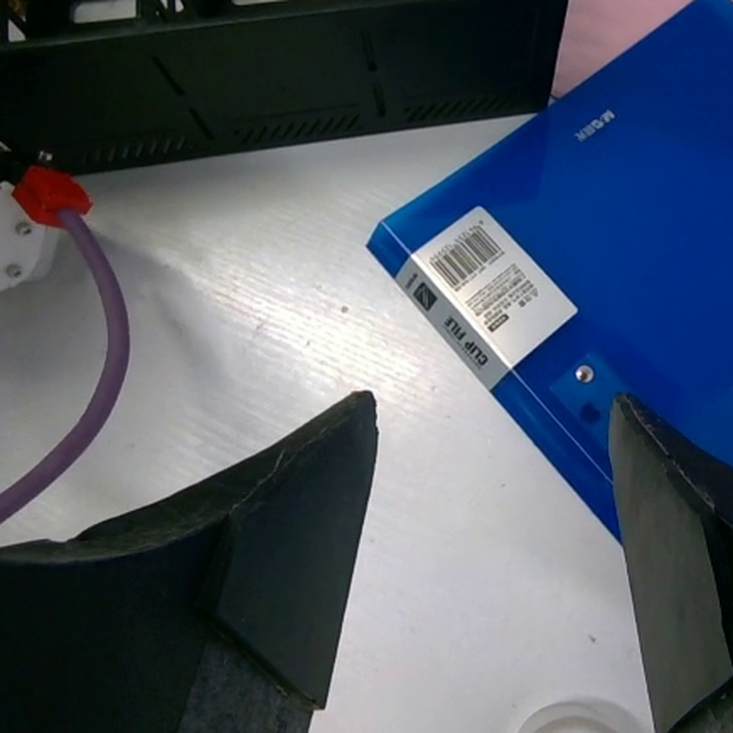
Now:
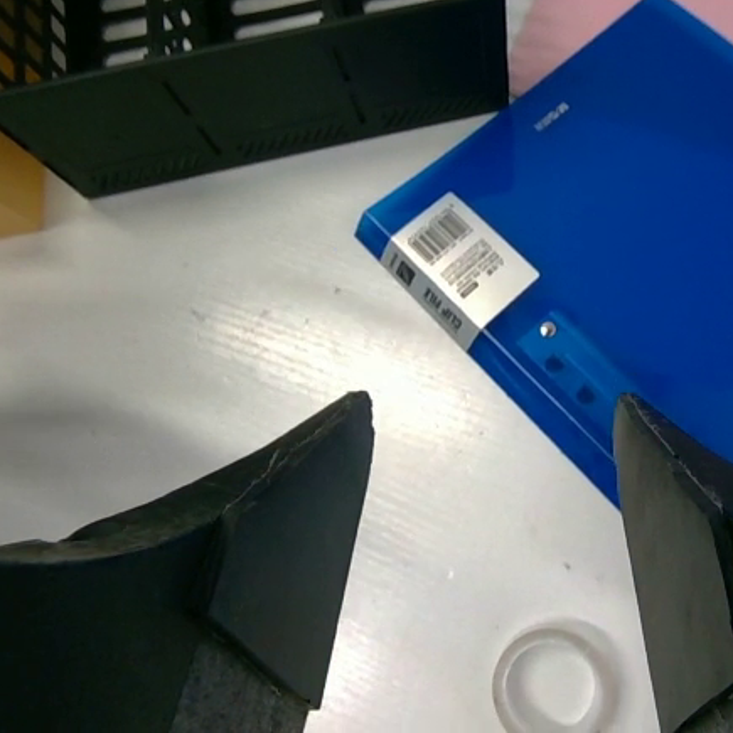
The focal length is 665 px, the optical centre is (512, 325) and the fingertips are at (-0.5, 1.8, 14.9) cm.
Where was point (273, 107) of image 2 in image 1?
[282, 92]
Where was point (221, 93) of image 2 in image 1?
[222, 73]
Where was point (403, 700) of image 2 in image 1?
out of view
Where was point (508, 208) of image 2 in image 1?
[538, 221]
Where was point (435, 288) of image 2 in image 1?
[459, 318]
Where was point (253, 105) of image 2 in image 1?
[258, 89]
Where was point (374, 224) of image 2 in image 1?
[391, 237]
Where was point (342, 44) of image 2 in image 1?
[373, 30]
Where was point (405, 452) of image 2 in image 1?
[416, 503]
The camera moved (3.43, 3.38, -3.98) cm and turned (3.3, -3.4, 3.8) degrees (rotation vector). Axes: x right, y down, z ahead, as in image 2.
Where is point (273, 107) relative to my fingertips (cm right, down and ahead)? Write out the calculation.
Same point in image 1: (282, 92)
Lens distortion: small
Corrected for the turn = (282, 92) rotated by (-3.3, 3.4, -3.8) degrees = (316, 152)
Disparity in y = 152 - 107 = 45 px
Pixels from centre = 152 - 325 = -173 px
Depth = (focal length * move down - pixels from centre * move ahead) / disparity = (665 * 3.38 - (-173) * (-3.98)) / 45 = (2247.7 - 688.54) / 45 = 1559.16 / 45 = 34.6 cm
Right of the camera: about -12.6 cm
Down from the camera: about -11.5 cm
Offset = (right, down, depth) - fingertips = (-12.6, -11.5, 34.6) - (-0.5, 1.8, 14.9) = (-12.1, -13.3, 19.7) cm
Between the fingers? no
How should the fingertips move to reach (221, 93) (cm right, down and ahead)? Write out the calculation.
Same point in image 1: (222, 73)
Lens distortion: small
Corrected for the turn = (222, 73) rotated by (-3.3, 3.4, -3.8) degrees = (259, 139)
Disparity in y = 139 - 93 = 46 px
Pixels from centre = 139 - 325 = -186 px
Depth = (focal length * move down - pixels from centre * move ahead) / disparity = (665 * 3.38 - (-186) * (-3.98)) / 46 = (2247.7 - 740.28) / 46 = 1507.42 / 46 = 32.8 cm
Right of the camera: about -14.5 cm
Down from the camera: about -11.6 cm
Offset = (right, down, depth) - fingertips = (-14.5, -11.6, 32.8) - (-0.5, 1.8, 14.9) = (-14.0, -13.4, 17.9) cm
Between the fingers? no
